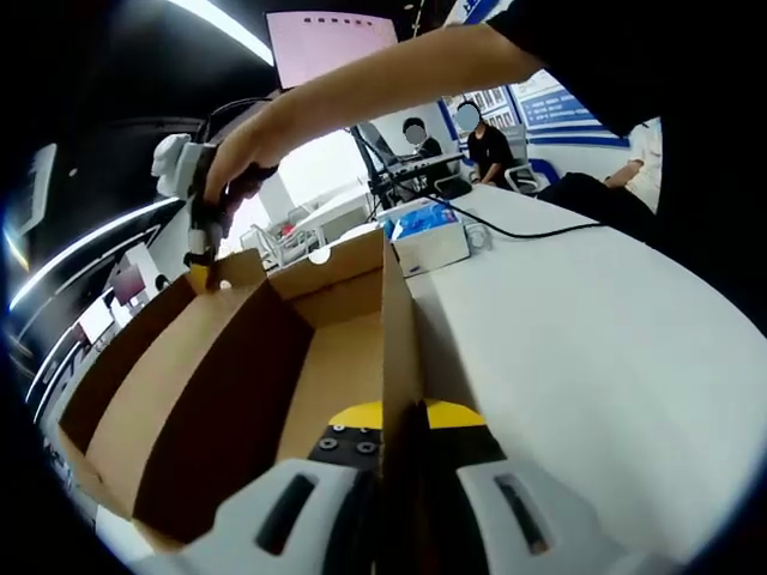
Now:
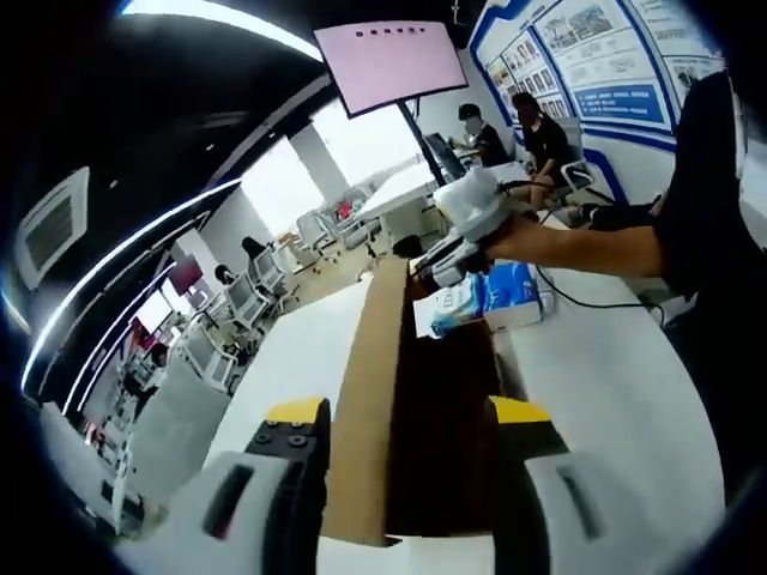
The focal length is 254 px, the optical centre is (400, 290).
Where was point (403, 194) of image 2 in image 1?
[342, 204]
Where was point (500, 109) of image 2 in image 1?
[448, 130]
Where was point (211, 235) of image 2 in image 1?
[158, 250]
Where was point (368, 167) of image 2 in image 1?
[314, 186]
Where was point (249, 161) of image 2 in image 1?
hidden
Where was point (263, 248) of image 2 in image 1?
hidden
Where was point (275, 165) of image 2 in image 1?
hidden
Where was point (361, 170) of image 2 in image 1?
[306, 189]
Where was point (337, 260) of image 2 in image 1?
hidden
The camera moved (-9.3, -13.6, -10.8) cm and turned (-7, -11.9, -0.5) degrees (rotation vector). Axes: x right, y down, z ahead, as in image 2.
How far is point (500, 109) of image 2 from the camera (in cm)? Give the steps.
In image 1: (448, 130)
Lens distortion: too large to triangulate
Depth ≈ 284.5 cm
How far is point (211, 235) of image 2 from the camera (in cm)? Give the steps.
In image 1: (158, 250)
Lens distortion: too large to triangulate
Depth ≈ 467.8 cm
